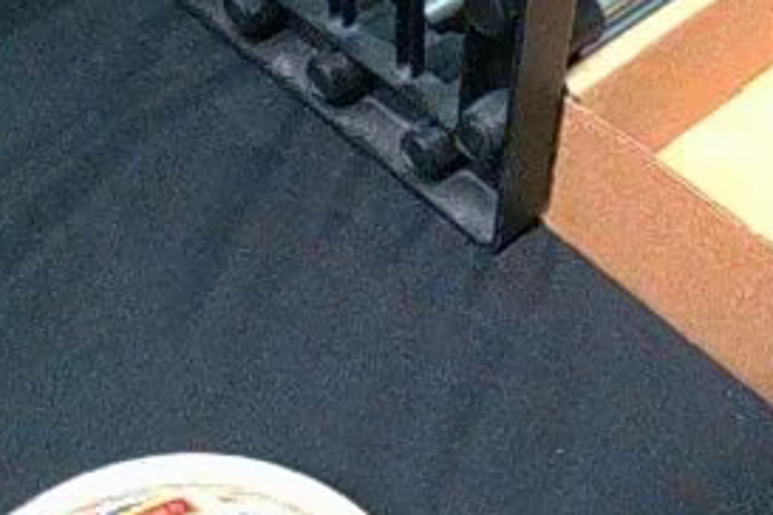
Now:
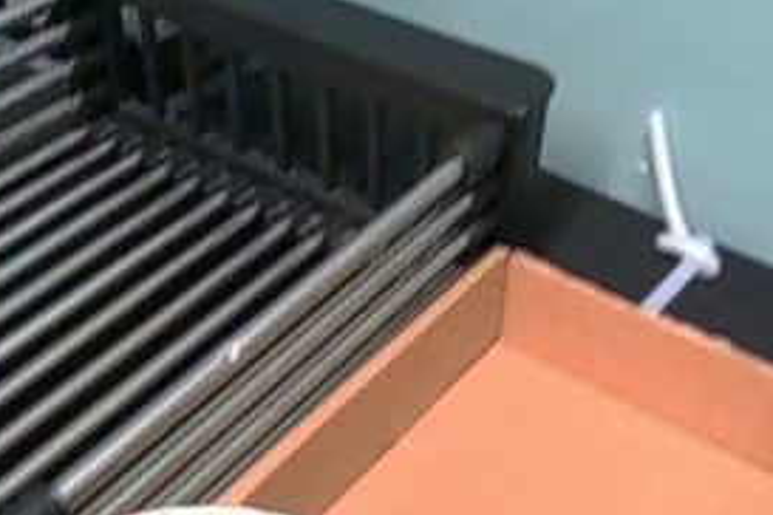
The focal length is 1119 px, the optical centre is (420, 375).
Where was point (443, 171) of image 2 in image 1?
out of view
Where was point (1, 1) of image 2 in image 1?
out of view
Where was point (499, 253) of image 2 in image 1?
out of view
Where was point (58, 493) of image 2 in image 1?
out of view
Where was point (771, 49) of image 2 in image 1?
out of view
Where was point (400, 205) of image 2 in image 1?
out of view
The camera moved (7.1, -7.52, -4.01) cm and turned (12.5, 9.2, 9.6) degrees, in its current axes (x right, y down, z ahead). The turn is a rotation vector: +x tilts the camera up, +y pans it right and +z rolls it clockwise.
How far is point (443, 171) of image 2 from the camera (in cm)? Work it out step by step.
In image 1: out of view, so can't triangulate
Depth ≈ 34.4 cm
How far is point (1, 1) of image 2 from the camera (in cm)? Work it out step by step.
In image 1: out of view, so can't triangulate
Depth ≈ 52.3 cm
